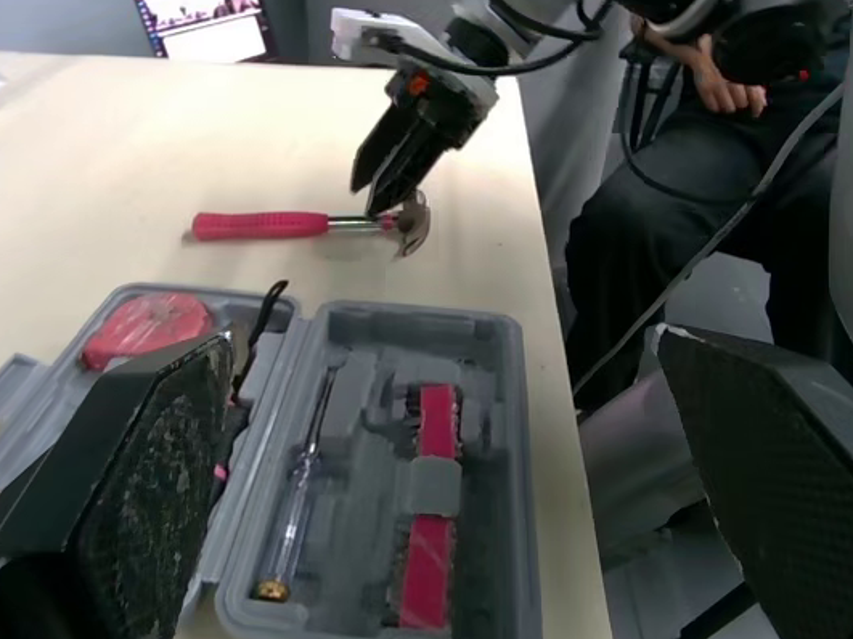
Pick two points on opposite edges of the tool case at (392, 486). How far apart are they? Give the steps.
Real size ~ 13.2 cm
Endpoints: (231, 473), (532, 499)
Size in the image = sqrt((532 - 231)**2 + (499 - 473)**2) = 302 px
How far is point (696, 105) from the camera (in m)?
0.949
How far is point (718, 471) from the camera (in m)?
0.086
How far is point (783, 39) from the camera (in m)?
0.348
